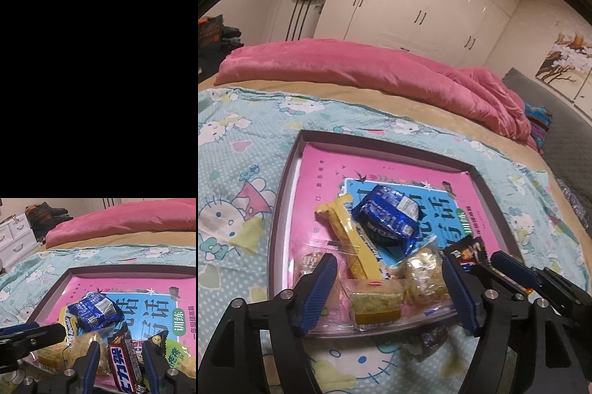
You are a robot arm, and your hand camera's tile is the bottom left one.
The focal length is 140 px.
**Question:** Quick check: how far is the bed seen at (170, 243) from the chocolate bar seen at (125, 366)? (Unit: meters) No need to be exact. Number only.
**Answer:** 0.40

**Question:** Would the spot at pixel (76, 368) be farther from the viewpoint than the bed seen at (170, 243)?
**Answer:** No.

**Question:** Please report the distance between the lens and the spot at pixel (141, 381). (Unit: meters) No need to be exact. Number only.
**Answer:** 0.11

